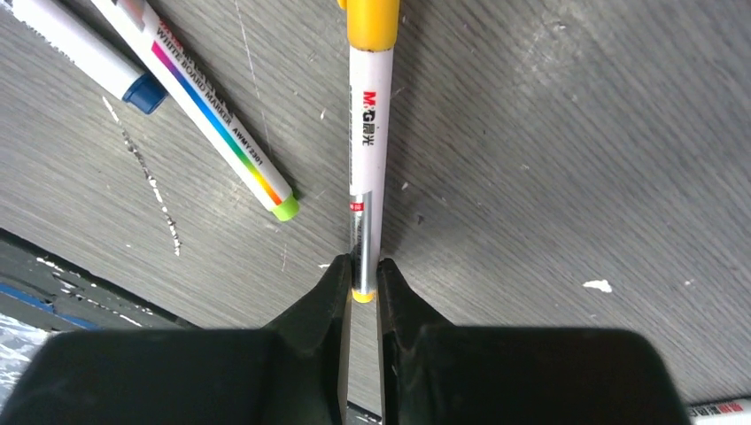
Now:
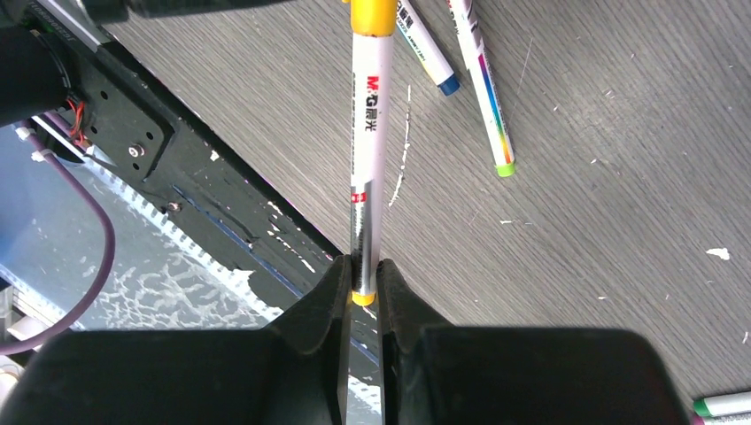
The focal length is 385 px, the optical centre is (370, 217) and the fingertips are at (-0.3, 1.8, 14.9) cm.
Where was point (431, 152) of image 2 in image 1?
[189, 189]
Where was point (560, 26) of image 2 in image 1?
out of view
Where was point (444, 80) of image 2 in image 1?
[128, 86]
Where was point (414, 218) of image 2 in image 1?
[215, 267]
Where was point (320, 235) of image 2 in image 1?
[122, 289]
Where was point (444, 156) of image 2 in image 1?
[207, 193]
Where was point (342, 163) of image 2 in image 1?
[88, 208]
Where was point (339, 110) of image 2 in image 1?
[34, 139]
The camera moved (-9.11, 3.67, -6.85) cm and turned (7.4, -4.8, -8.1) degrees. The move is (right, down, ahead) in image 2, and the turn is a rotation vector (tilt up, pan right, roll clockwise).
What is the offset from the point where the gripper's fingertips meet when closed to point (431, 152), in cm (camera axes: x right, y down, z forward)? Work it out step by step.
Match in image 1: (189, 189)
Lens distortion: small
With the camera's turn undone = (189, 189) rotated by (-7.4, 4.8, 8.1) degrees = (230, 217)
Shift in x = 230 - 431 = -201 px
Pixels from centre = 230 - 370 = -140 px
Depth = (focal length · move right - pixels from centre · move ahead) / shift = (385 · (-9.11) - (-140) · (-6.85)) / (-201) = (-3507.35 - 959) / (-201) = -4466.35 / (-201) = 22.2 cm
Right of the camera = (x - centre x) · depth / focal length = (431 - 370) · 22.2 / 385 = 3.5 cm
Down from the camera = (y - centre y) · depth / focal length = (152 - 217) · 22.2 / 385 = -3.7 cm
From the fingertips = (right, down, depth) - fingertips = (3.5, -3.7, 22.2) - (-0.3, 1.8, 14.9) = (3.8, -5.5, 7.3) cm
Between the fingers? no
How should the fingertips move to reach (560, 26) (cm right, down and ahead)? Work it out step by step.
Match in image 1: out of view, so can't triangulate
Estimated depth ≈ 16.6 cm
Right of the camera ≈ 8.3 cm
Down from the camera ≈ -8.4 cm
From the fingertips = (right, down, depth) - fingertips = (8.3, -8.4, 16.6) - (-0.3, 1.8, 14.9) = (8.6, -10.2, 1.7) cm
Between the fingers? no
